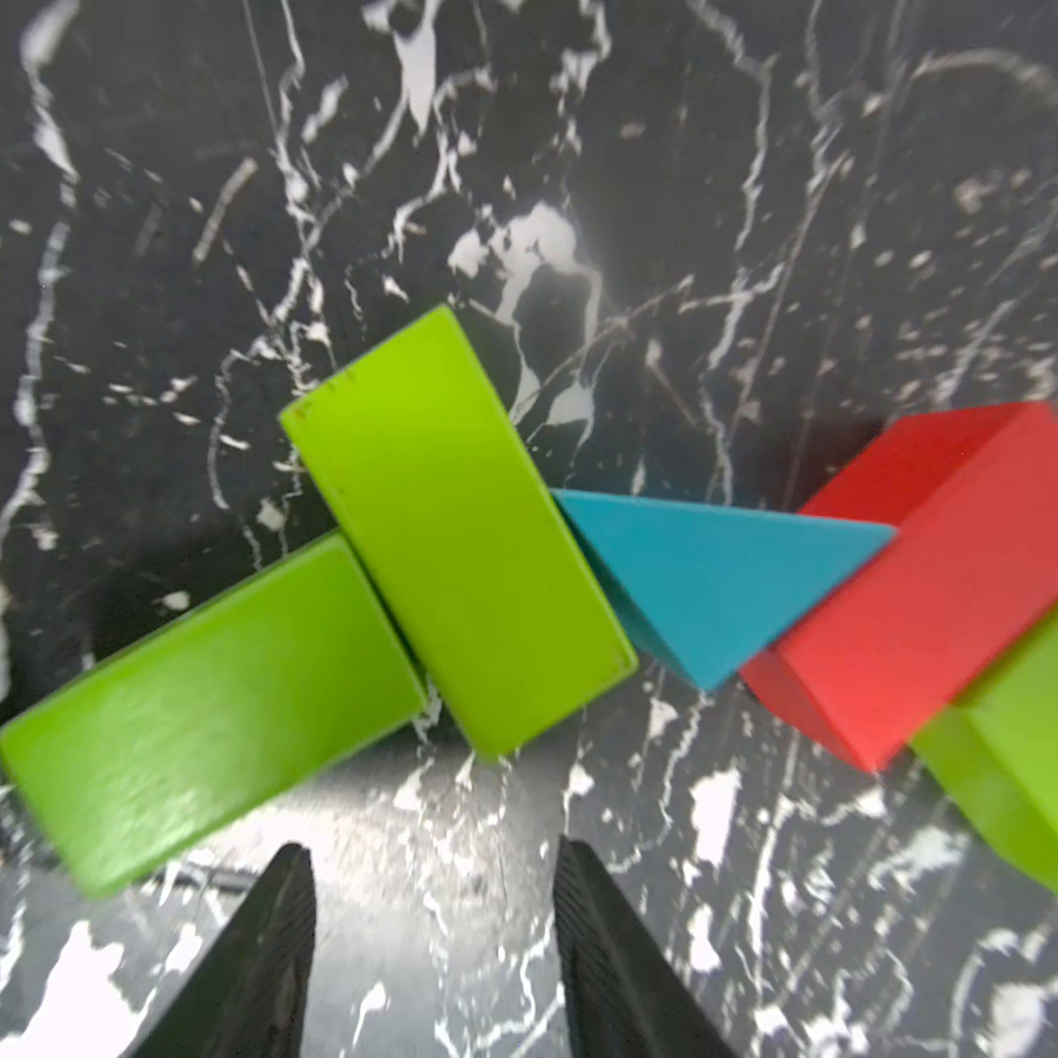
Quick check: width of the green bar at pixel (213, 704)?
Approx. 3.0 centimetres.

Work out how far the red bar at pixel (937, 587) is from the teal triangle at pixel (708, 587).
Approx. 4.1 centimetres.

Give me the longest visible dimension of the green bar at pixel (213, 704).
Approx. 6.1 centimetres.

